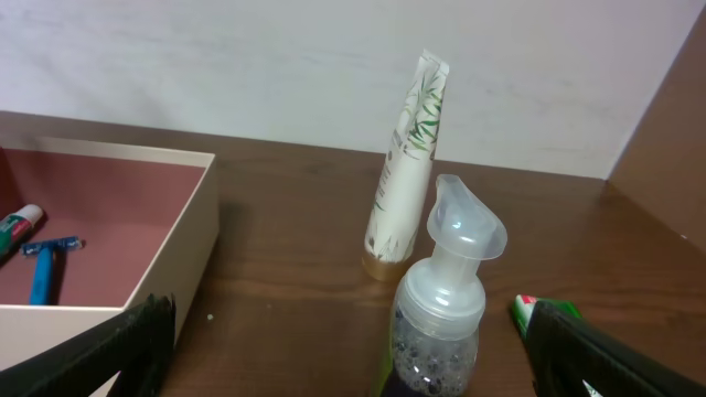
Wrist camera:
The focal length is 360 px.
Q: side-to-side offset of the foam bottle seen at (442, 309) from fingertips
Measure in centimetres.
A: Approximately 4.3 cm to the right.
Q: How far must the jaws travel forward to reach the level of the foam bottle seen at (442, 309) (centimetres)?
A: It's 5.7 cm.
